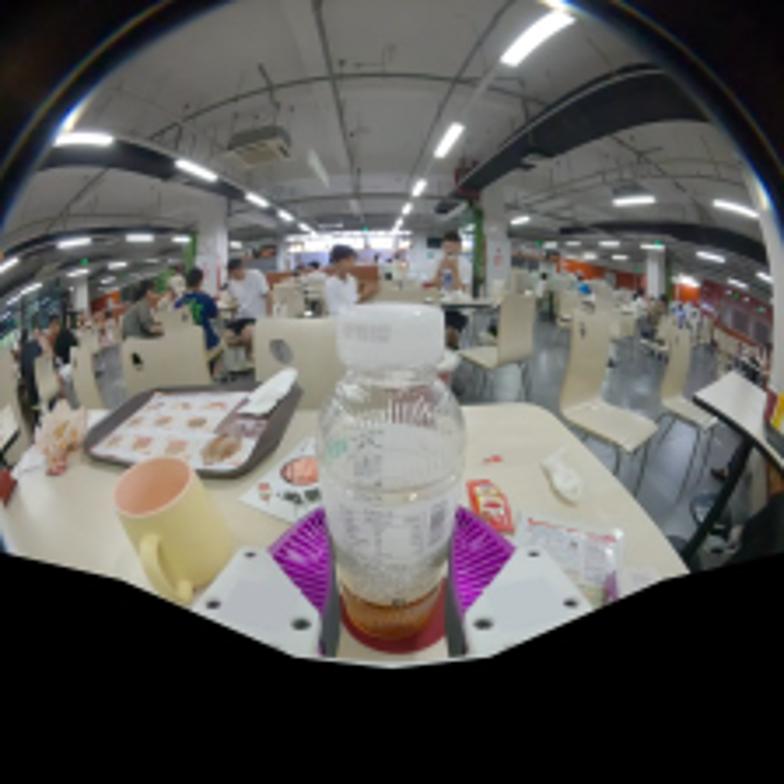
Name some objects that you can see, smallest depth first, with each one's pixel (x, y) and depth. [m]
yellow mug: [162, 505]; 0.209 m
red snack packet: [488, 502]; 0.292 m
brown serving tray: [285, 411]; 0.435 m
beige chair: [176, 358]; 0.701 m
beige chair: [278, 344]; 0.715 m
beige chair: [582, 404]; 1.235 m
beige chair: [516, 316]; 1.697 m
beige chair: [169, 320]; 1.817 m
beige chair: [621, 327]; 2.936 m
beige chair: [288, 299]; 3.012 m

